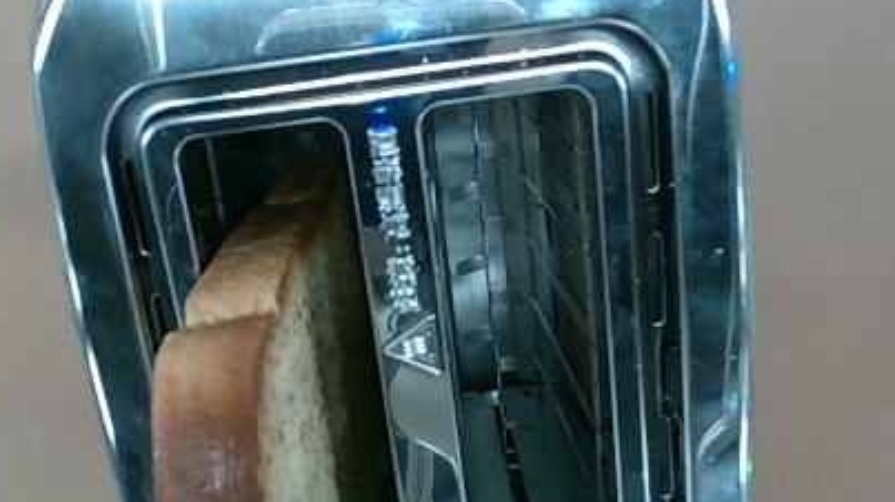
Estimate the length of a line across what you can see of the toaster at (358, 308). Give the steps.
Physical size ≈ 14.8 cm
Opposite edges: (85, 343), (746, 259)
Apparent size = √((746 − 85)² + (343 − 259)²) = 666 px
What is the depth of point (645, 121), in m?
0.178
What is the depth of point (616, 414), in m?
0.199
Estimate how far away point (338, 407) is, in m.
0.214
